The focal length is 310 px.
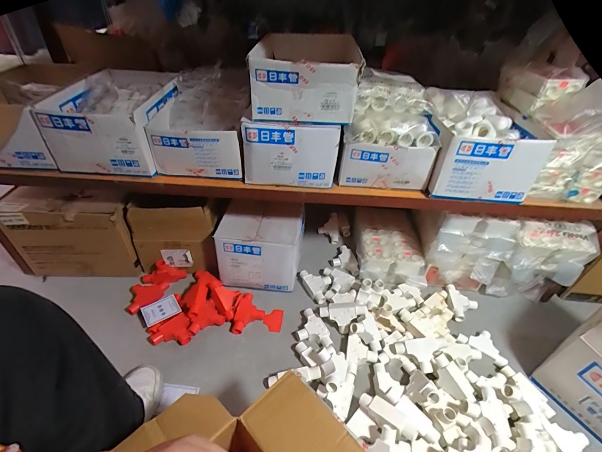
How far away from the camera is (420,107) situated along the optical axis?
0.631 m

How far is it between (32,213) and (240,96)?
0.517 meters

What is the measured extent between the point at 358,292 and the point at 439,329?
0.685ft

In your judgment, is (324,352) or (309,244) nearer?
(324,352)

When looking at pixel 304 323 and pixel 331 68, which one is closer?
pixel 331 68

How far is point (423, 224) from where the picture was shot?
0.919m

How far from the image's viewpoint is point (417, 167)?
0.646 meters

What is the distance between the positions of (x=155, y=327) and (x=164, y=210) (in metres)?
0.272

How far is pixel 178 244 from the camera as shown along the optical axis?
795 millimetres

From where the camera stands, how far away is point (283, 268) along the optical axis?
30.72 inches

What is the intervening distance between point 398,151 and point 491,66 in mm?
712

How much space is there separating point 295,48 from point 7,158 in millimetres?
622

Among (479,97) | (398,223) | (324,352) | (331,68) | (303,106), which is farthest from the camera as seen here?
(398,223)

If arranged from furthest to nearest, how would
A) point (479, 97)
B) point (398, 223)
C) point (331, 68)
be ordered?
point (398, 223), point (479, 97), point (331, 68)

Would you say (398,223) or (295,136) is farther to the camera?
(398,223)

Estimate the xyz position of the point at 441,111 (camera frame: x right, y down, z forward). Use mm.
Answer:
(338, -276, 740)

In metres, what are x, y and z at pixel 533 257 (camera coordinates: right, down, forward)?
(0.548, 0.074, 0.726)

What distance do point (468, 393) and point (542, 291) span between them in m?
0.443

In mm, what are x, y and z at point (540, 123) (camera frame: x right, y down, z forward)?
(492, -211, 632)

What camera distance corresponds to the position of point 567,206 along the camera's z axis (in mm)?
680

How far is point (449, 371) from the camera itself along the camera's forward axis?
2.090 feet

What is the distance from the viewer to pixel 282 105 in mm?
567

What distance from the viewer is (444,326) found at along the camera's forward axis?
76.0 cm
